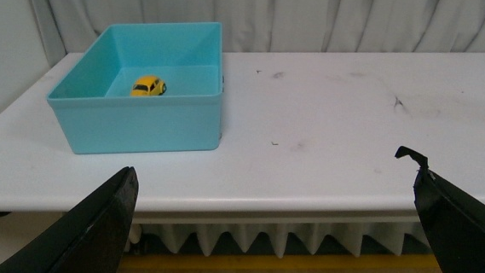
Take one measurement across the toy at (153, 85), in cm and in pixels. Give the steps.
True span ≈ 5.7 cm
Opposite edges: (133, 85), (165, 85)
Span in the image = 165 - 133 = 32 px
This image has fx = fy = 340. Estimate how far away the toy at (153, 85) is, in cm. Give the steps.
Distance from the camera = focal length · true span / span in the image = 340 · 5.7 / 32 = 60.6 cm
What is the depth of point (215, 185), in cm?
44.5
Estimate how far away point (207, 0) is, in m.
0.70
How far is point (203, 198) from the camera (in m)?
0.42
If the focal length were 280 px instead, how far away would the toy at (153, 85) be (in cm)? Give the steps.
Distance from the camera = focal length · true span / span in the image = 280 · 5.7 / 32 = 49.9 cm
